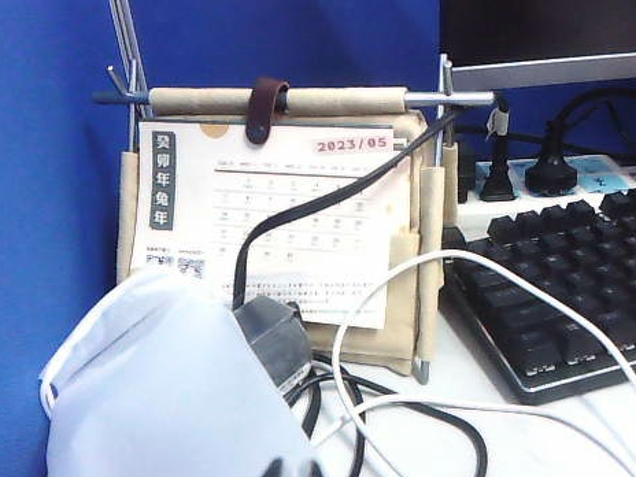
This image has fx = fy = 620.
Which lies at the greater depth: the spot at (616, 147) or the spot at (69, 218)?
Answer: The spot at (616, 147), by depth.
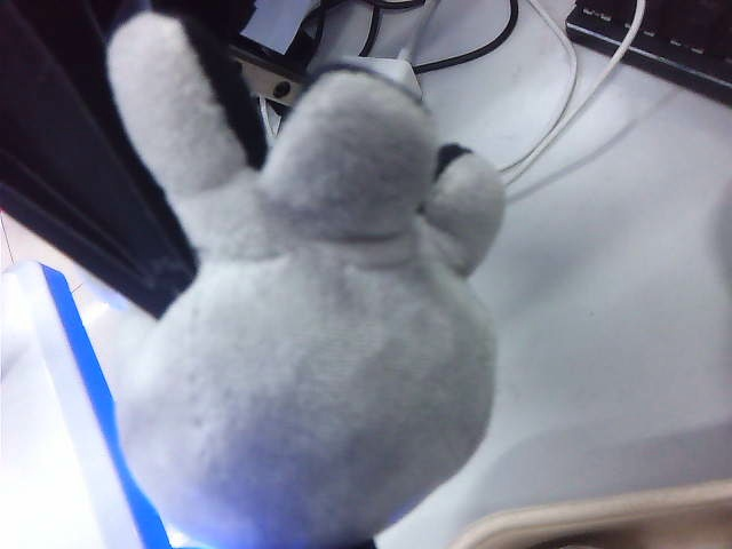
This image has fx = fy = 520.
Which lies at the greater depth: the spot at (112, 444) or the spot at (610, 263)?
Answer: The spot at (112, 444), by depth.
